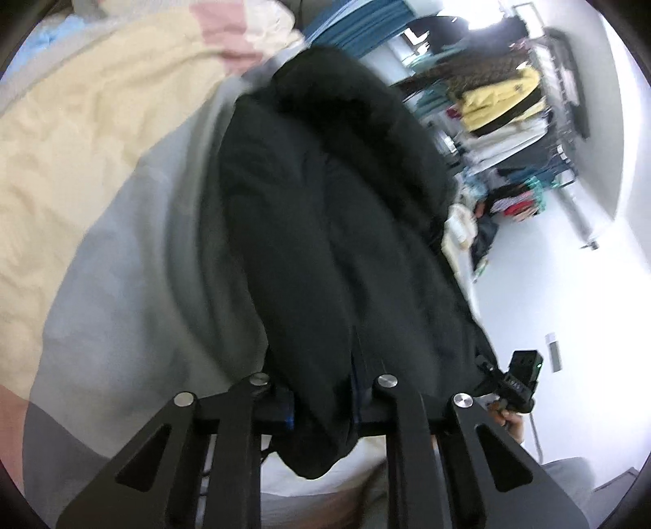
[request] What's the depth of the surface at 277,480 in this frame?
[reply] 0.137 meters
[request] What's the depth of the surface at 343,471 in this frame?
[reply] 0.180 meters
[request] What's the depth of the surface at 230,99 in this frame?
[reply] 0.246 meters
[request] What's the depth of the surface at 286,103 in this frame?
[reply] 0.265 meters
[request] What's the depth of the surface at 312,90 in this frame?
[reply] 0.253 meters
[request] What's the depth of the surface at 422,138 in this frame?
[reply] 0.321 meters
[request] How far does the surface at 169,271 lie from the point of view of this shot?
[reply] 0.147 meters
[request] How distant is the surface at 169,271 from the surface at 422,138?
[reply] 0.366 meters
